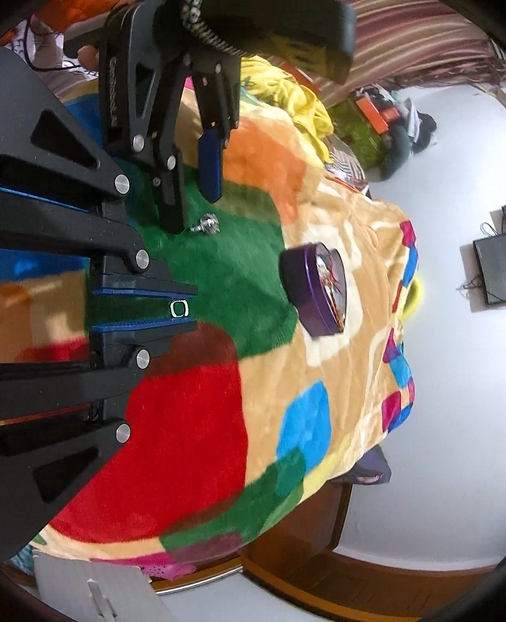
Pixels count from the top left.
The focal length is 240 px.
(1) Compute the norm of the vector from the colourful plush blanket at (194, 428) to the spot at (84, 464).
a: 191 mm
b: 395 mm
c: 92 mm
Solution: c: 92 mm
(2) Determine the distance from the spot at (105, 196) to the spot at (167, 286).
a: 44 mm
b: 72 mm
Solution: a: 44 mm
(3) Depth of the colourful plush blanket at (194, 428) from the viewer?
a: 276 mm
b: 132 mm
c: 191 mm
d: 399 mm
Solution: b: 132 mm
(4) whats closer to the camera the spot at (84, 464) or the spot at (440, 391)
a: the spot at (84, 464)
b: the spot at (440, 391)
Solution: a: the spot at (84, 464)
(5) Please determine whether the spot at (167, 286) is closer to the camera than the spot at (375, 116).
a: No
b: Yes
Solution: b: Yes
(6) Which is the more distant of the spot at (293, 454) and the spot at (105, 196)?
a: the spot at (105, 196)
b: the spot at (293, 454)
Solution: b: the spot at (293, 454)
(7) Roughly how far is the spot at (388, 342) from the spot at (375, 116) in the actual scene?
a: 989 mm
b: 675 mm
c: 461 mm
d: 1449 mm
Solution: d: 1449 mm
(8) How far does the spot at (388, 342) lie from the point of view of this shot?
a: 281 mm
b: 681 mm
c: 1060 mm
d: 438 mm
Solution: b: 681 mm
